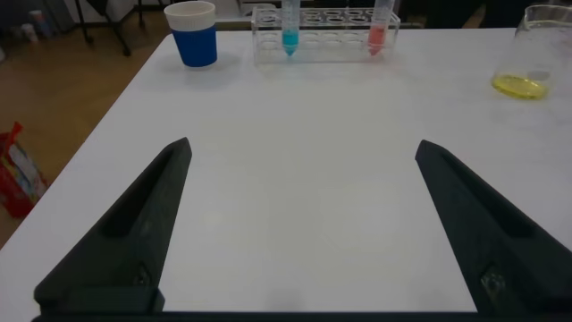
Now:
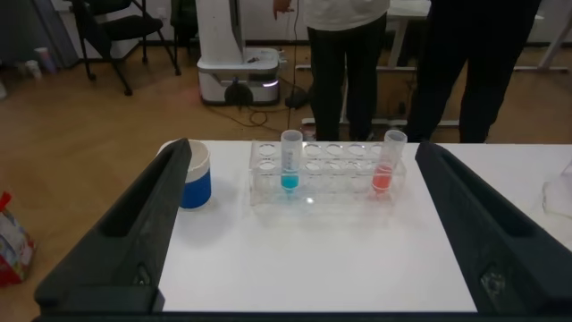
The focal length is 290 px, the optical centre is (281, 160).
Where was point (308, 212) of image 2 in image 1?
[309, 69]
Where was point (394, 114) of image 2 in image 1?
hidden
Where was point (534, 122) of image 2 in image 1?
hidden
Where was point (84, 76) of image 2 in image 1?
[81, 39]
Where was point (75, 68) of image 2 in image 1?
[72, 32]
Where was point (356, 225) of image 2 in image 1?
[353, 76]
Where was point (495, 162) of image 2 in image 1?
[486, 39]
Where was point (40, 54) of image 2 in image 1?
[35, 17]
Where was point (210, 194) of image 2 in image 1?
[216, 59]
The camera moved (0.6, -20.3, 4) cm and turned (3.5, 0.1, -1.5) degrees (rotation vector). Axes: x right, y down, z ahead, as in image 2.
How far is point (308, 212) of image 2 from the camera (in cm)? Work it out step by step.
Same point in image 1: (309, 69)
Lens distortion: small
Corrected for the turn = (309, 69) rotated by (-3.5, -0.1, 1.5) degrees = (310, 89)
Parallax in y = 89 - 212 = -123 px
Pixels from centre = 89 - 160 = -71 px
Depth = (focal length * move down - pixels from centre * move ahead) / parallax = (290 * (-20.3) - (-71) * 4) / (-123) = (-5887 - (-284)) / (-123) = -5603 / (-123) = 45.6 cm
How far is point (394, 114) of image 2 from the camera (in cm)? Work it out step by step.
Same point in image 1: hidden, so can't triangulate
Depth: about 207.6 cm
